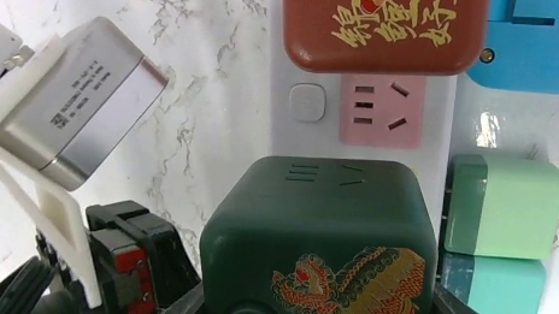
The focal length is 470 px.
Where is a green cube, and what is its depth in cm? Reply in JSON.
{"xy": [318, 248], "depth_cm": 10.8}
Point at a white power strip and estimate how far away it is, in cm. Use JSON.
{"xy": [307, 107], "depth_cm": 19.8}
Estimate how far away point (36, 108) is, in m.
0.114
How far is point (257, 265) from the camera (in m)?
0.111
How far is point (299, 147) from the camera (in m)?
0.206
